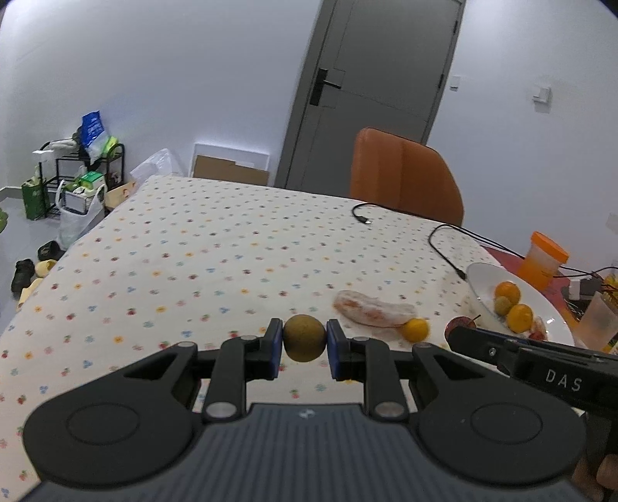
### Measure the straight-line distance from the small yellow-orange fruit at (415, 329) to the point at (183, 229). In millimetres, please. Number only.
288

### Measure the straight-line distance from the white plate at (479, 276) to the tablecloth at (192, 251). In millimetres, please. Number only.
390

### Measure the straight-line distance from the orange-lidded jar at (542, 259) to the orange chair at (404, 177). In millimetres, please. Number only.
451

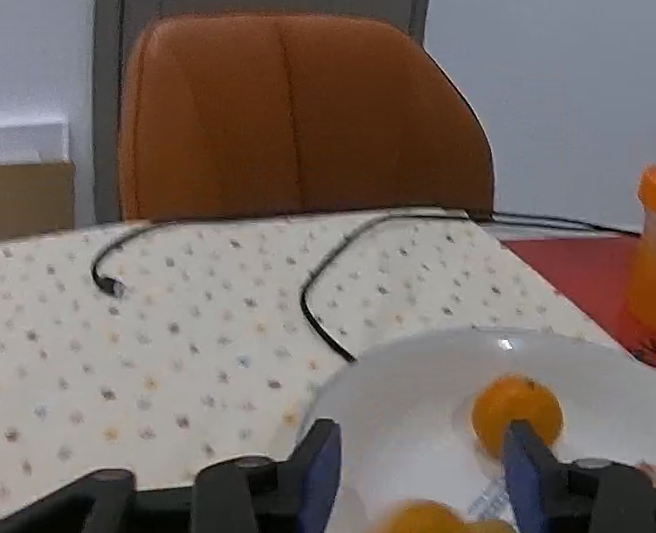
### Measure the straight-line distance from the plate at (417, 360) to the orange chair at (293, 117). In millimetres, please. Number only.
459

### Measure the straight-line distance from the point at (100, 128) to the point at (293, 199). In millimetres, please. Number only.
1061

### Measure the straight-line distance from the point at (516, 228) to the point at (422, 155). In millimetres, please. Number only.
213

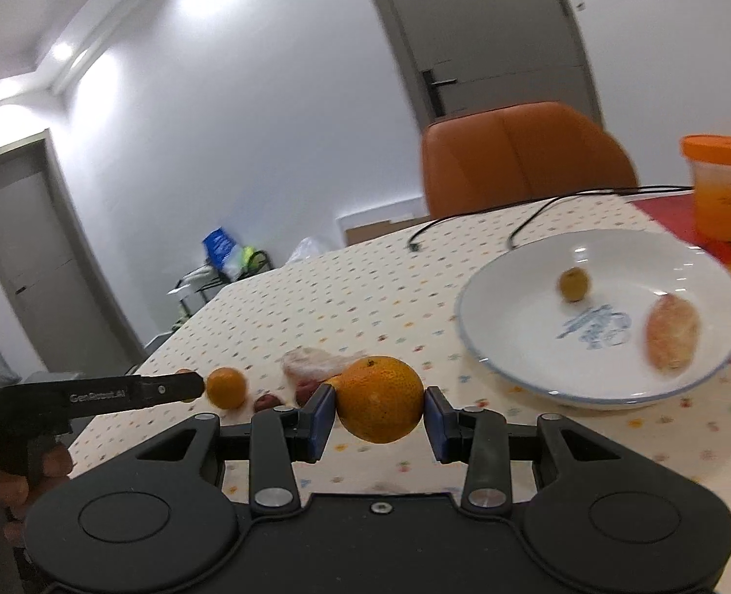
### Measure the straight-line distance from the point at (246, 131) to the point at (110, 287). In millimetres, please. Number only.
1646

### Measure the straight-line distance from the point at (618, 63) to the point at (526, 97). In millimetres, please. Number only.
487

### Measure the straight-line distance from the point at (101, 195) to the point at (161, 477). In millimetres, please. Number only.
2930

